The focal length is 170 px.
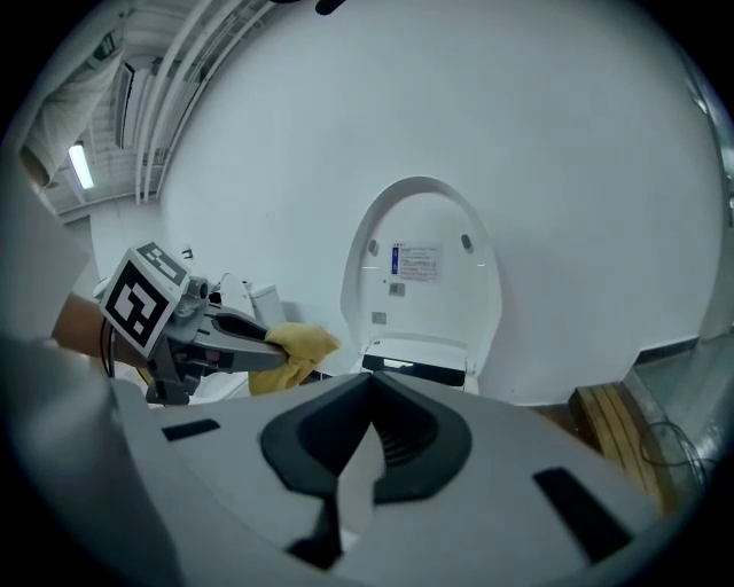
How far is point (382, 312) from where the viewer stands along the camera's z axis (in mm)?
528

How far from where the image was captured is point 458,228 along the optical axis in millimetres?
403

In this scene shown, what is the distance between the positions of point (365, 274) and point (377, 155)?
38.6 cm

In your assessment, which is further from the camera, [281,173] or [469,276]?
[281,173]

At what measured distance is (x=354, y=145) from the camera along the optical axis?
47.5 centimetres

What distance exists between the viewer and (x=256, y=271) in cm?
87.8

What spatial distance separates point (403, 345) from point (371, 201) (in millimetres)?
469

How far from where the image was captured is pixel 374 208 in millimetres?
462

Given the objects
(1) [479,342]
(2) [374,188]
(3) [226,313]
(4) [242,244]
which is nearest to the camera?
(3) [226,313]

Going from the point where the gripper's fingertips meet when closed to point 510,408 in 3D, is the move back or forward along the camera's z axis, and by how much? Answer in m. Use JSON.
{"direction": "back", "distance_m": 0.054}

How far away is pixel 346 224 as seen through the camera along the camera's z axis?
22.99 inches

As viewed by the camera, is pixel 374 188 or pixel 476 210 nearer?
pixel 476 210

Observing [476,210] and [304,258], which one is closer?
[476,210]

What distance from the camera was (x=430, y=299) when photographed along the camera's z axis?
1.517 ft

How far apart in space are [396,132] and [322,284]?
2.046 ft

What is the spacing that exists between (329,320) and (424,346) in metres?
0.461

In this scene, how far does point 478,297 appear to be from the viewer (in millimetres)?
402

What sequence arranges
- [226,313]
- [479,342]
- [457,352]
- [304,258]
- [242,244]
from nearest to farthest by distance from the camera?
[226,313], [479,342], [457,352], [304,258], [242,244]

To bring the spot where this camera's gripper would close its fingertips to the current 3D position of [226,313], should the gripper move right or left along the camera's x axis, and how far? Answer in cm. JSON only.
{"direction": "left", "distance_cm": 16.6}

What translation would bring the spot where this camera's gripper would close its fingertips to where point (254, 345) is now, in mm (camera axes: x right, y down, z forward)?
(-113, 4, 46)

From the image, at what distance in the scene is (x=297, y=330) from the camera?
0.174 metres

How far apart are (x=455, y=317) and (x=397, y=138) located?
0.558 metres

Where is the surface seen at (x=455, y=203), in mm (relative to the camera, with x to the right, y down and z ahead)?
(220, -224, 395)

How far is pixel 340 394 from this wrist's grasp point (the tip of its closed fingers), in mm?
31

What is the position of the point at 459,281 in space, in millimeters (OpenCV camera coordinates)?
(230, -22, 421)

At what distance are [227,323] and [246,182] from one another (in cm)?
94.7

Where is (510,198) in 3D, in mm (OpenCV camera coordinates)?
(391, -255, 371)
